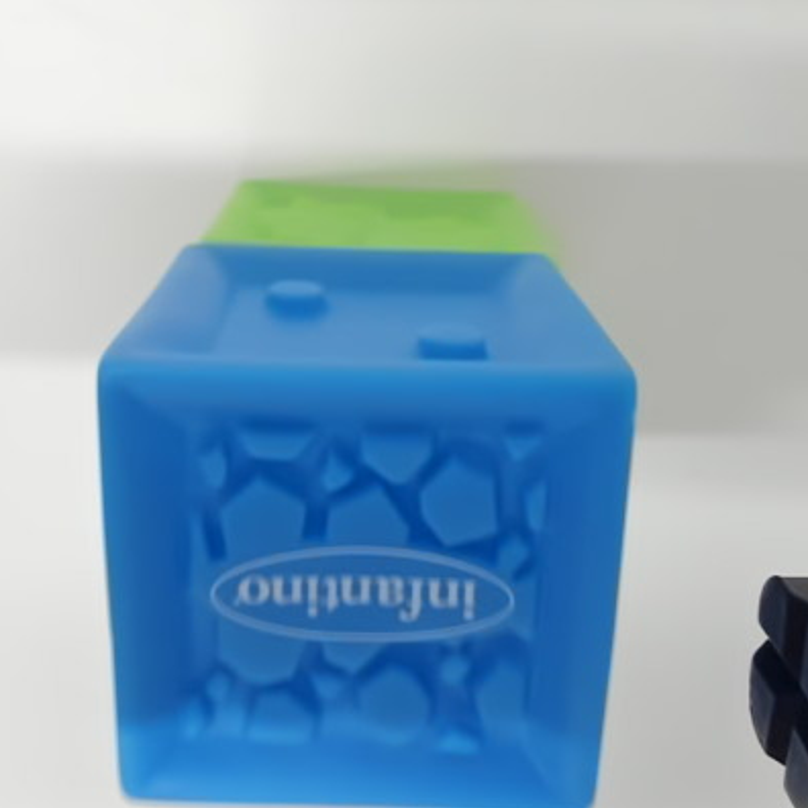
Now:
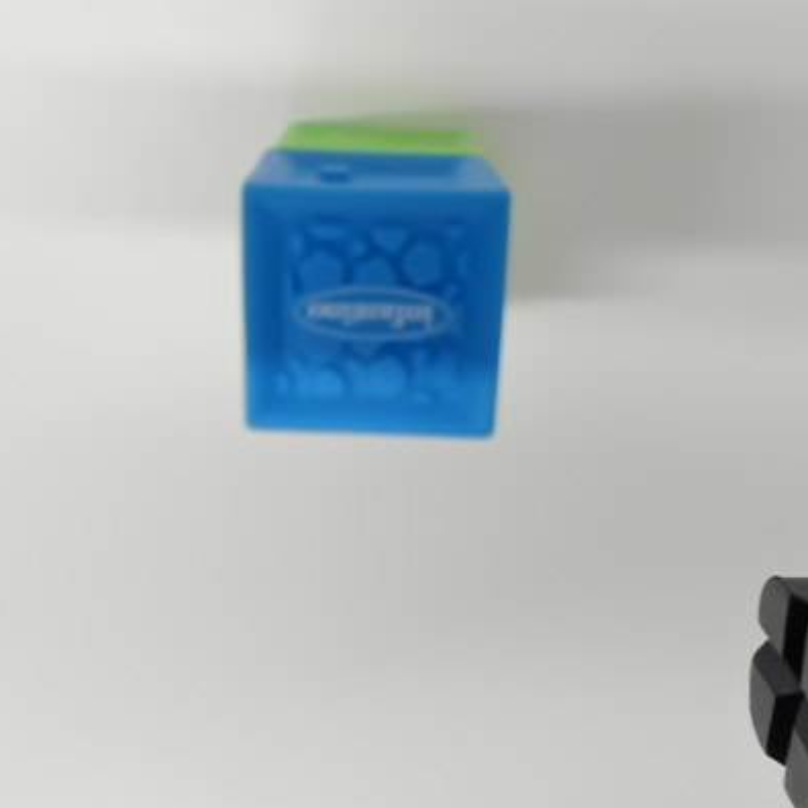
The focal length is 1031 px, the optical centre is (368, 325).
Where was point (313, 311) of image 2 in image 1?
[247, 591]
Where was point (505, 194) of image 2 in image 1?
[620, 377]
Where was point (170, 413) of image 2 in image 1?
[80, 597]
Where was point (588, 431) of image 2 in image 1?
[688, 623]
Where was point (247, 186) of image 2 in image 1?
[112, 370]
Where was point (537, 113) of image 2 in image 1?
[619, 166]
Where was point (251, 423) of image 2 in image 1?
[132, 793]
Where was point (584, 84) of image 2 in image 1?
[691, 123]
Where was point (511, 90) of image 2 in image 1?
[579, 133]
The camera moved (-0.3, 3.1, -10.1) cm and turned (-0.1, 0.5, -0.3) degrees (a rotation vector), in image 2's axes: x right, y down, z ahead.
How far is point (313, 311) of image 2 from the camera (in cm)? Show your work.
Same point in image 1: (247, 591)
Lens distortion: small
Corrected for the turn = (247, 591) rotated by (0.1, -0.5, 0.3) degrees = (237, 589)
Shift in y = 589 - 311 = 278 px
Pixels from centre = 589 - 325 = 264 px
Depth = (focal length × move down - pixels from centre × move ahead) / shift = (1031 × 3.1 - 264 × (-10.1)) / 278 = (3196.1 - (-2666.4)) / 278 = 5862.5 / 278 = 21.1 cm
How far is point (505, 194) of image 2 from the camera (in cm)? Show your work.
Same point in image 1: (620, 377)
Lens distortion: small
Corrected for the turn = (620, 377) rotated by (0.1, -0.5, 0.3) degrees = (610, 376)
Shift in y = 376 - 194 = 182 px
Pixels from centre = 376 - 325 = 51 px
Depth = (focal length × move down - pixels from centre × move ahead) / shift = (1031 × 3.1 - 51 × (-10.1)) / 182 = (3196.1 - (-515.1)) / 182 = 3711.2 / 182 = 20.4 cm
